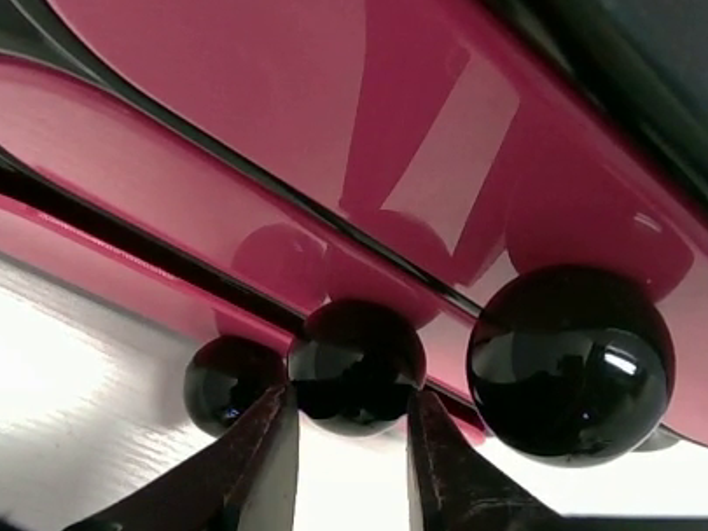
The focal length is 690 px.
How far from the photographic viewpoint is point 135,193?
5.49 inches

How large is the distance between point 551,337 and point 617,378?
1.1 centimetres

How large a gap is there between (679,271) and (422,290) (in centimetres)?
5.1

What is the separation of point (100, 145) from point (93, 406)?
0.353 ft

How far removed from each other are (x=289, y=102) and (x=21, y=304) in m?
0.143

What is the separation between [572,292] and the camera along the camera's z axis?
0.317ft

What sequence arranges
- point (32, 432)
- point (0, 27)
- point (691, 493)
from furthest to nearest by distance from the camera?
point (691, 493) > point (32, 432) > point (0, 27)

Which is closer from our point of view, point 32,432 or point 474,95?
point 474,95

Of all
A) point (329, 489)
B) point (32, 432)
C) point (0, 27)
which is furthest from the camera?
point (329, 489)

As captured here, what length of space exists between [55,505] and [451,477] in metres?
0.150

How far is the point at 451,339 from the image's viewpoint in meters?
0.149

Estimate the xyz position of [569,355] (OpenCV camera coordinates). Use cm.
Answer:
(3.0, 1.3, 9.4)

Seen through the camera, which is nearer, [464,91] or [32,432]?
[464,91]

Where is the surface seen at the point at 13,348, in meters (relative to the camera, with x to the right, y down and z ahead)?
(-0.097, 0.024, 0.196)

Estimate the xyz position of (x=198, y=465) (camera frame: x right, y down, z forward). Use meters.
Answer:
(-0.022, 0.029, 0.098)

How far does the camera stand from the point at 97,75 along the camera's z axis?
10.2 cm

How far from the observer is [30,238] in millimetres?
169

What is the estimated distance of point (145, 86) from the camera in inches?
3.85

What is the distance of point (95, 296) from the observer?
0.210 meters

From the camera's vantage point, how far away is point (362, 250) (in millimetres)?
127

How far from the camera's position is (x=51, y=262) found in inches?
7.22

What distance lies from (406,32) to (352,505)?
213 millimetres
